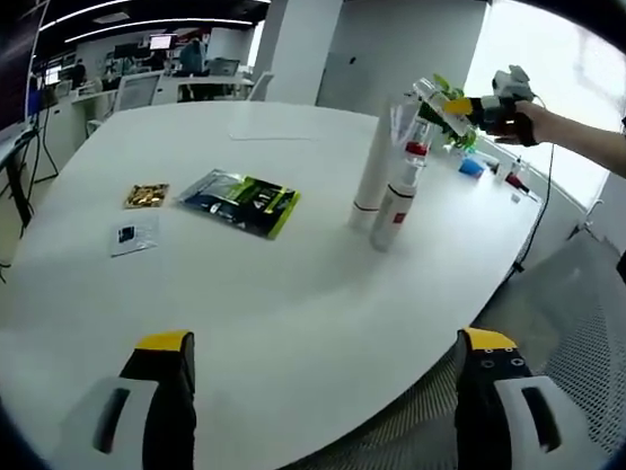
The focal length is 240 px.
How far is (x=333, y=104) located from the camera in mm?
3339

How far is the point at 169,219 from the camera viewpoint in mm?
263

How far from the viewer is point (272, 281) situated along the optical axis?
0.229 meters

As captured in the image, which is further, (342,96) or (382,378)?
(342,96)

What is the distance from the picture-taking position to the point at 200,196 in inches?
12.07

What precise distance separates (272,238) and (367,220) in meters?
0.129

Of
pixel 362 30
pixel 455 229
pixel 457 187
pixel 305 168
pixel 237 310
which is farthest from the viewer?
pixel 362 30

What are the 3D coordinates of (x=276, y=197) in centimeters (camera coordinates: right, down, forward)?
(-5.3, -5.4, 34.2)

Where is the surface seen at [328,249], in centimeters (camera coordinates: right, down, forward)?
(1.9, 1.7, 28.2)

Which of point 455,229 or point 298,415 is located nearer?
point 298,415

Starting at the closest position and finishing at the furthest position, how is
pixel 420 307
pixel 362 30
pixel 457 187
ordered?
pixel 420 307 < pixel 457 187 < pixel 362 30

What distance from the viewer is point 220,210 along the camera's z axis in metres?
0.293

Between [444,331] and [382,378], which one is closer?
[382,378]

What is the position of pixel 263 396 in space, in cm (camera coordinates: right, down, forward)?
(-3.7, 11.6, 14.1)

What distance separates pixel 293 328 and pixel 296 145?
46.5cm

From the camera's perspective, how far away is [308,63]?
8.111 feet

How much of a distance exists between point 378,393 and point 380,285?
12.2 centimetres

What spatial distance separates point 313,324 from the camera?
200mm

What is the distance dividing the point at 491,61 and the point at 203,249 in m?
2.855

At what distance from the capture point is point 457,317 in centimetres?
22.8

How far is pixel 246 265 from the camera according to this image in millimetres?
237

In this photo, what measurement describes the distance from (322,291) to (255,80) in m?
3.336

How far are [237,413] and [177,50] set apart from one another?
212.28 inches
